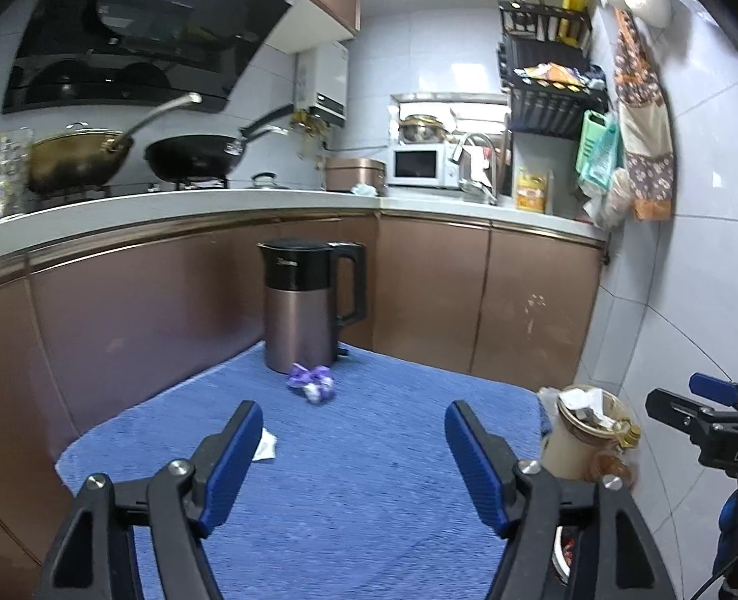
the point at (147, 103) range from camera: 70 centimetres
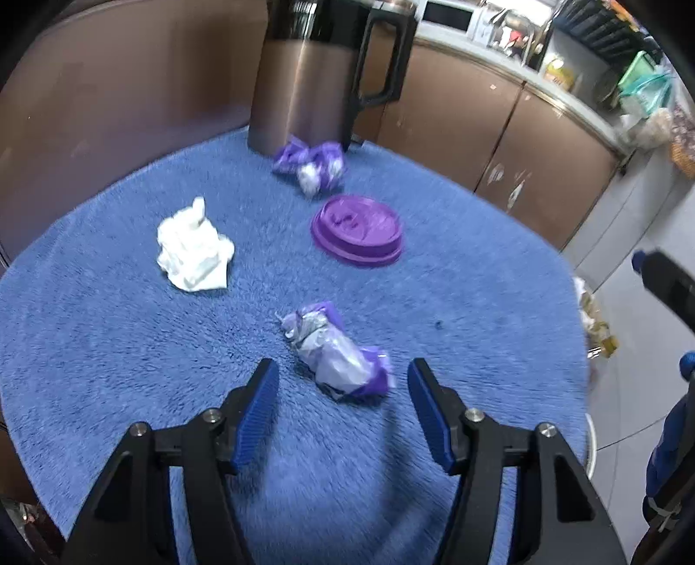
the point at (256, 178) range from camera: 27 centimetres
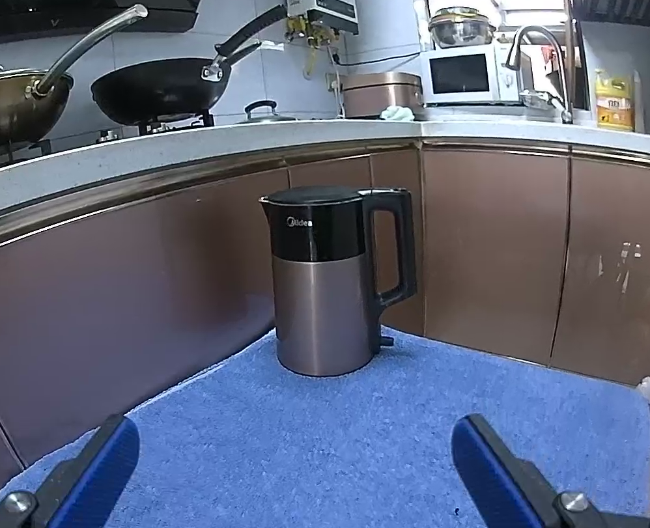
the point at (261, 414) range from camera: 46 centimetres
